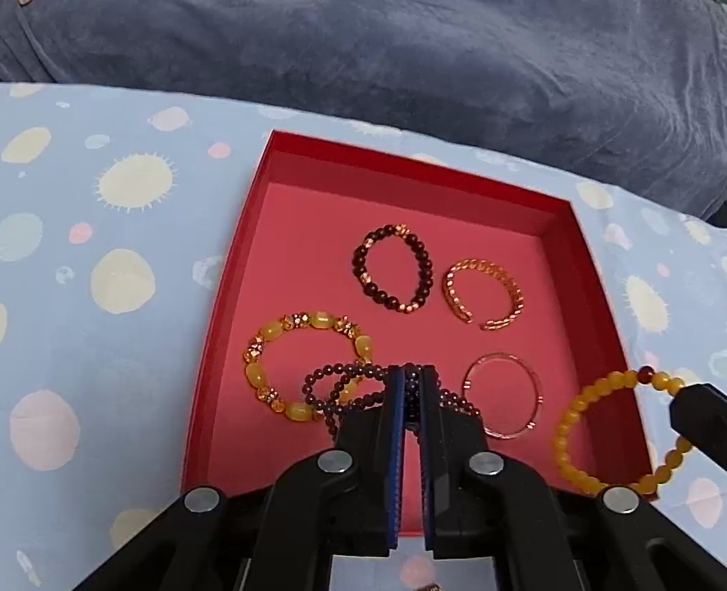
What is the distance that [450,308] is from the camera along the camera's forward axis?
29.0 cm

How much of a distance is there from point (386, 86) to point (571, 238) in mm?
548

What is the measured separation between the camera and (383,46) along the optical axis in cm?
68.5

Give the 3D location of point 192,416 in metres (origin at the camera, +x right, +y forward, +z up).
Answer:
(-0.072, 0.167, -0.051)

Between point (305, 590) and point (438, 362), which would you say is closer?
point (305, 590)

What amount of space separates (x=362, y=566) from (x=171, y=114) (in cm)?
37.6

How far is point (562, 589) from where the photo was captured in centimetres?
4.5

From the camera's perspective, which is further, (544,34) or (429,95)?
(544,34)

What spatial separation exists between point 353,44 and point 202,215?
0.558 meters

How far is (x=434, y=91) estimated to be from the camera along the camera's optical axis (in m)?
0.735

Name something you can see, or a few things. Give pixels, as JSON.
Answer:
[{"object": "dark beaded bracelet", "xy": [393, 267]}, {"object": "purple small-bead strand", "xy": [333, 392]}, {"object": "pale blue tablecloth", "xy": [24, 301]}, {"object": "thin clear bangle", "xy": [506, 395]}, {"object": "open gold chain-link cuff", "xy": [485, 294]}]

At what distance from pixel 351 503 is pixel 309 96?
0.777 metres

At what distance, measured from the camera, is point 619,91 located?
79.0 centimetres

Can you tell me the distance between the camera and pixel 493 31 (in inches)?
30.22

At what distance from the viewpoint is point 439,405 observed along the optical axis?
10.1cm

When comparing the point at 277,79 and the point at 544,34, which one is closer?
the point at 277,79

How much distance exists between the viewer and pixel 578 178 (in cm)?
43.5

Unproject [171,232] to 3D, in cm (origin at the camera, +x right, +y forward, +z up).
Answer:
(-13.2, 27.3, 4.0)
